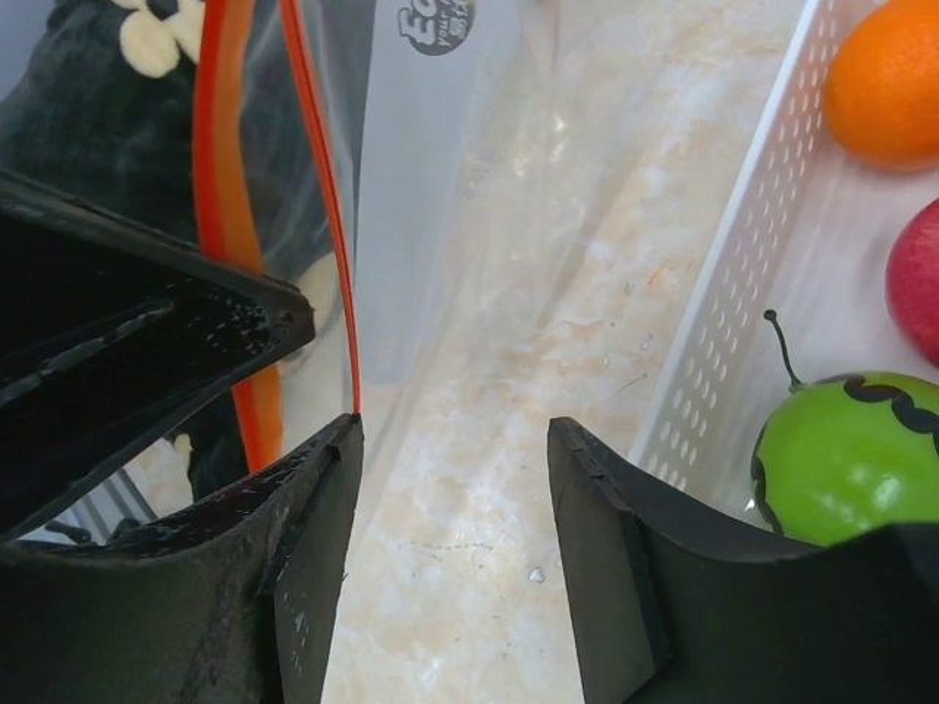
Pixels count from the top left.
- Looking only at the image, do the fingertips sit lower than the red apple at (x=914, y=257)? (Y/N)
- Y.
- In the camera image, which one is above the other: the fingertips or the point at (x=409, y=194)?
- The point at (x=409, y=194).
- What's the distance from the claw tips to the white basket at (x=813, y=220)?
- 0.263 metres.
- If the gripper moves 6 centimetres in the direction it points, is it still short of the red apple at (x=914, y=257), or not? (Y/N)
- Y.
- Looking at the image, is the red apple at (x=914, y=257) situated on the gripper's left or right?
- Right.
